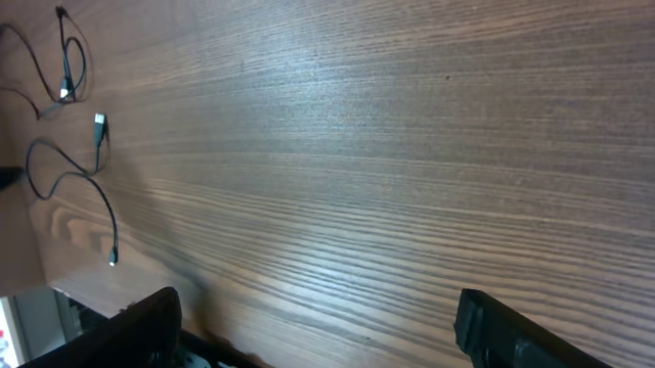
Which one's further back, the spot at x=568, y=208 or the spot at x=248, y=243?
The spot at x=248, y=243, by depth.
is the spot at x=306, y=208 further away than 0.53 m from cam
nope
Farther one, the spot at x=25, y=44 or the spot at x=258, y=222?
Farther: the spot at x=25, y=44
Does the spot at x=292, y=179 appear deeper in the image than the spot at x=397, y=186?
yep
